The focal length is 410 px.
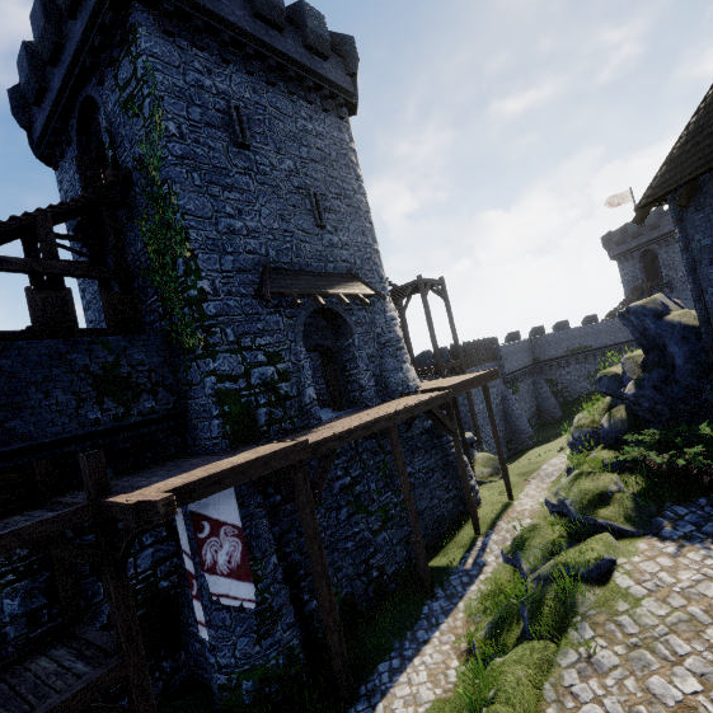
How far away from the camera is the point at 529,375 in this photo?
4056 centimetres

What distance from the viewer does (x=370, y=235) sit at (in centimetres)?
1904

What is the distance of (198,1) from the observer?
13.5 metres

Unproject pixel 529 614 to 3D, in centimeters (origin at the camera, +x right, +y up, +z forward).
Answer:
(345, -515, 802)

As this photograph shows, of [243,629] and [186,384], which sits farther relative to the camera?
[186,384]

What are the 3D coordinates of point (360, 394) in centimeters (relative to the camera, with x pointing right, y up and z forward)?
(17, -159, 1680)

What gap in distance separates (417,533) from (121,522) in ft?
28.6

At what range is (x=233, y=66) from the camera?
14777 mm

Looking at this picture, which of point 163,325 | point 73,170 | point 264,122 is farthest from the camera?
point 73,170

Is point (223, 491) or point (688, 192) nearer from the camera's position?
point (223, 491)

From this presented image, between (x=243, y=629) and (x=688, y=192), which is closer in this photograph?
(x=243, y=629)

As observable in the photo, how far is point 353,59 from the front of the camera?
63.4ft

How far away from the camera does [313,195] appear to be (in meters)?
16.4

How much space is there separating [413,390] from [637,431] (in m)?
7.85

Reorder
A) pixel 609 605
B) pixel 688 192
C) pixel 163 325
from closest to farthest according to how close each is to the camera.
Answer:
pixel 609 605 → pixel 688 192 → pixel 163 325

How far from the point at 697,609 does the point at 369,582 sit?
29.3ft

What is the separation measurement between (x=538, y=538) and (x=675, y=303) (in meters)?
9.86

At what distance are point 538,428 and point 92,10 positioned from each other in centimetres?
4087

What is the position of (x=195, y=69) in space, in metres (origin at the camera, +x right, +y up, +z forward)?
(-5.30, 9.44, 13.52)

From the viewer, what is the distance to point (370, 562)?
13.4 m

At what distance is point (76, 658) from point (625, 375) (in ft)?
54.6

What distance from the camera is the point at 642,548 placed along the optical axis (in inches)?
334

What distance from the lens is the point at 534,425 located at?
129 feet
